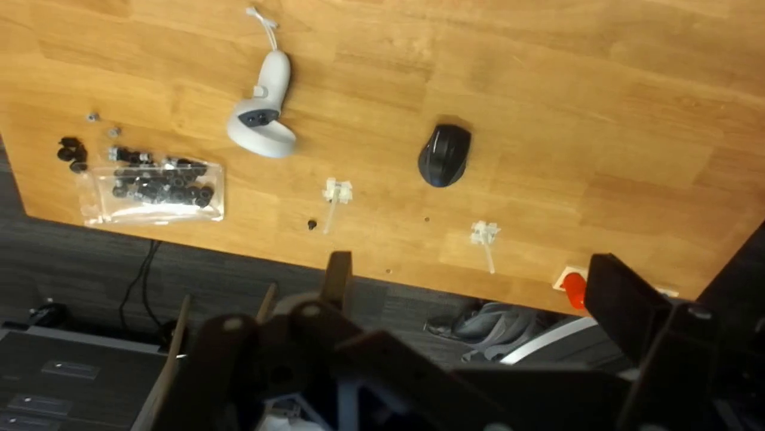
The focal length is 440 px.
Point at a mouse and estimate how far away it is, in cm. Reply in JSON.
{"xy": [442, 162], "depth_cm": 64.3}
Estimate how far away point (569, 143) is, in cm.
64.2
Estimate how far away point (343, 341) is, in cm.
9.6
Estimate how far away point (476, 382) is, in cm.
8.9
